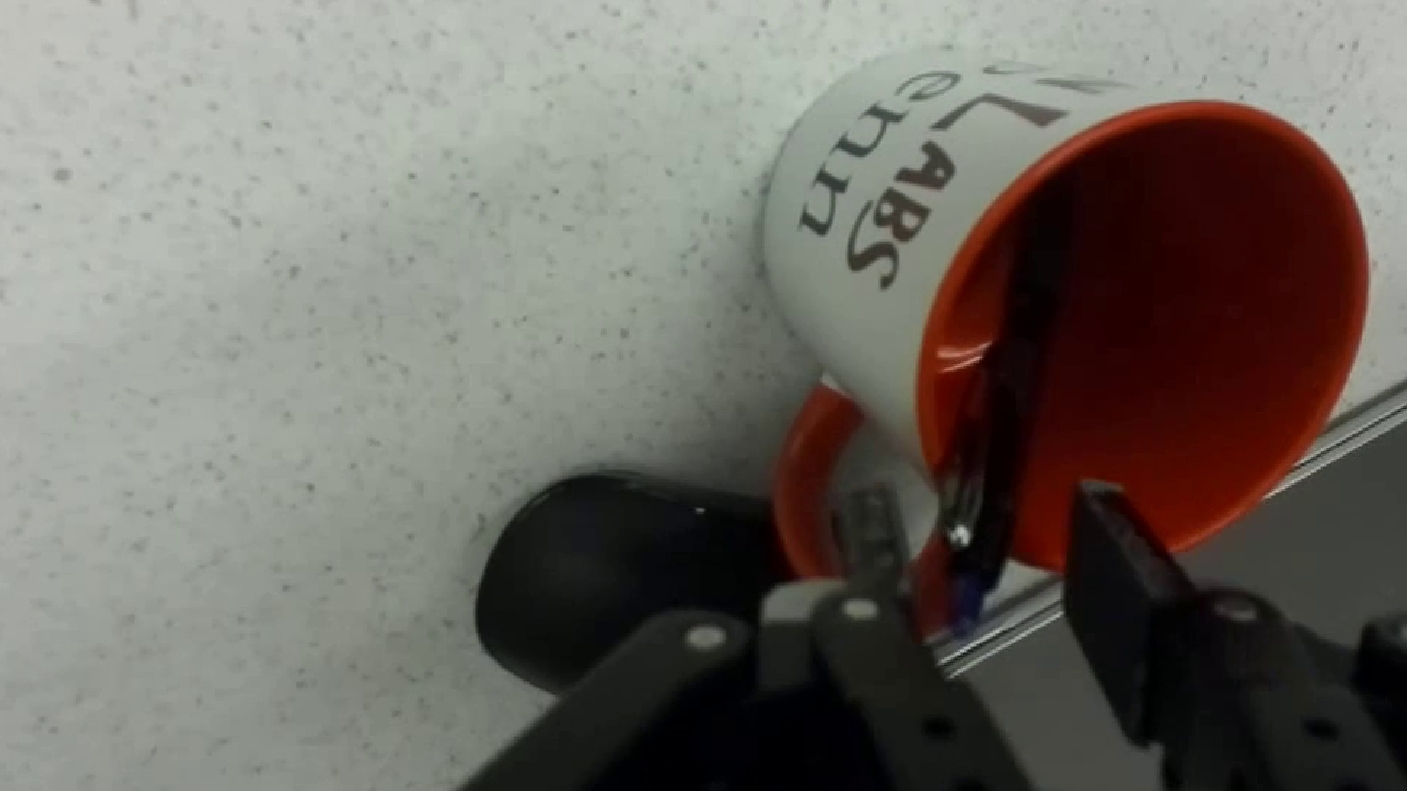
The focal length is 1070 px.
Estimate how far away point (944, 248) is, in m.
0.163
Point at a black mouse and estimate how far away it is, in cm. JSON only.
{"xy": [623, 549], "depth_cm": 25.0}
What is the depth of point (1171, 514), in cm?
19.3
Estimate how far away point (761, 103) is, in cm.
23.9
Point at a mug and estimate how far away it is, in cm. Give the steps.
Location: (1217, 280)
Edge pixels: (784, 315), (1365, 301)
Size in pixels = √((1365 − 784)² + (315 − 301)²) = 581 px
Actual size ≈ 11.1 cm
Distance from the camera = focal length × actual size / size in pixels = 1070 × 11.1 / 581 = 20.4 cm
